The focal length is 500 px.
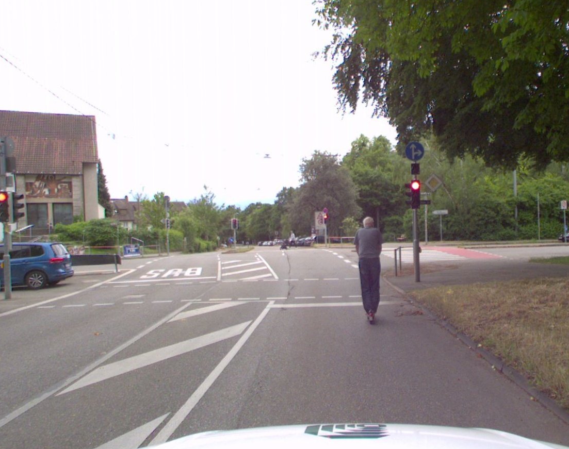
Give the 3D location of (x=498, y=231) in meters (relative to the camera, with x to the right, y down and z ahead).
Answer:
(19.63, 0.65, 43.60)

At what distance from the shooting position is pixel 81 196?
50555mm

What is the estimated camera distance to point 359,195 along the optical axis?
6436 centimetres

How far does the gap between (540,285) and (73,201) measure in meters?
45.5

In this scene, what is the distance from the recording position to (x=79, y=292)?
16.5m

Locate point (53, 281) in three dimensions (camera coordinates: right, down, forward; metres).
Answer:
(-7.74, 1.93, 18.07)

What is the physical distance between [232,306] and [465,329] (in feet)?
18.5

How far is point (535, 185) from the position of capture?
44756 millimetres

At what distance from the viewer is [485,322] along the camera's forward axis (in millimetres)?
7053

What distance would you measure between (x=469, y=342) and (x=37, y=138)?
172 ft

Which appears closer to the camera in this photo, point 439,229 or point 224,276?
point 224,276

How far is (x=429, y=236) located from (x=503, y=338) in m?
41.8

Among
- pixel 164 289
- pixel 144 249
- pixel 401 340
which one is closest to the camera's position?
pixel 401 340

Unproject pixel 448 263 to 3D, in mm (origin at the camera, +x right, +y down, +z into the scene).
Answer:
(7623, 1769, 22180)

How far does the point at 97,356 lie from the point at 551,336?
5883mm

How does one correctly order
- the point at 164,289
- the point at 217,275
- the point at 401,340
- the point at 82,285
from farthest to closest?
the point at 217,275 → the point at 82,285 → the point at 164,289 → the point at 401,340

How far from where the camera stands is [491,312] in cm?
756

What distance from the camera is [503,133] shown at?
18.4 meters

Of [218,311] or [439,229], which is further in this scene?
[439,229]

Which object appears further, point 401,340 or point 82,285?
point 82,285

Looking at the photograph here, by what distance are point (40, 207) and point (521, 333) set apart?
160ft

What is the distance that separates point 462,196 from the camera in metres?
43.8

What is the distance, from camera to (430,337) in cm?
725
